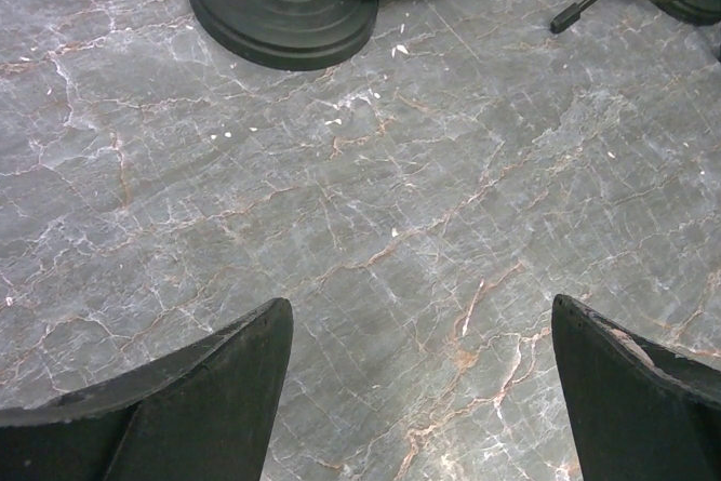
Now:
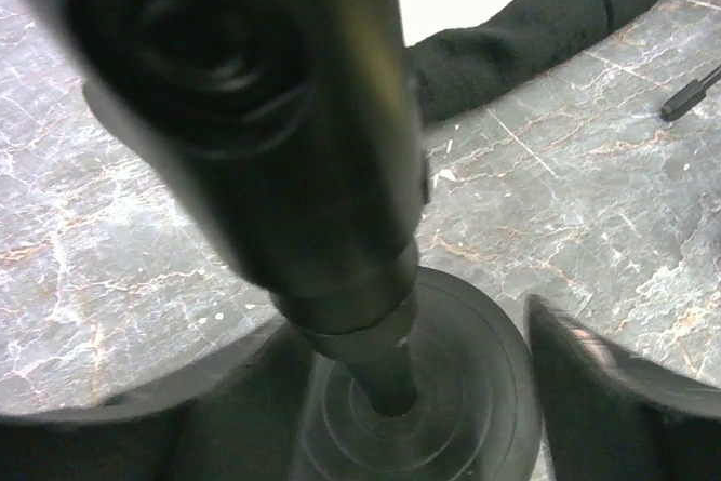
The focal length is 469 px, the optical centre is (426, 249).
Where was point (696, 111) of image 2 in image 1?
[572, 30]
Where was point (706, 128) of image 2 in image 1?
[578, 42]
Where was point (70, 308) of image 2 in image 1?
[86, 118]
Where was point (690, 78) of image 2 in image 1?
[570, 3]
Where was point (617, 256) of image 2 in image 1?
[520, 119]
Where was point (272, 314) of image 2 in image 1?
[274, 136]
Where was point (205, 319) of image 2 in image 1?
[216, 136]
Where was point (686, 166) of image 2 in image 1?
[565, 66]
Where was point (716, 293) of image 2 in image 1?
[579, 147]
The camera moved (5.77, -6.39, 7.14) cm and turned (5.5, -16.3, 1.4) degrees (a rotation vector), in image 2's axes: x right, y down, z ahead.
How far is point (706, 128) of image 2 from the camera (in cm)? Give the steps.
Match in image 1: (578, 42)
Lens distortion: small
Corrected for the turn = (578, 42) rotated by (-5.5, 16.3, -1.4) degrees = (730, 63)
Shift in y = 63 − 128 = -65 px
Pixels from centre = 63 − 249 = -186 px
Depth = (focal length × move down − pixels from centre × move ahead) ÷ shift = (469 × (-6.39) − (-186) × 7.14) ÷ (-65) = (-2996.91 − (-1328.04)) ÷ (-65) = -1668.87 ÷ (-65) = 25.7 cm
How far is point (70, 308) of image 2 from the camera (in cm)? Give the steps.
Match in image 1: (86, 118)
Lens distortion: small
Corrected for the turn = (86, 118) rotated by (-5.5, 16.3, -1.4) degrees = (261, 186)
Shift in x = 261 − 70 = 191 px
Pixels from centre = 261 − 426 = -165 px
Depth = (focal length × move right − pixels from centre × move ahead) ÷ shift = (469 × 5.77 − (-165) × 7.14) ÷ 191 = (2706.13 − (-1178.1)) ÷ 191 = 3884.23 ÷ 191 = 20.3 cm
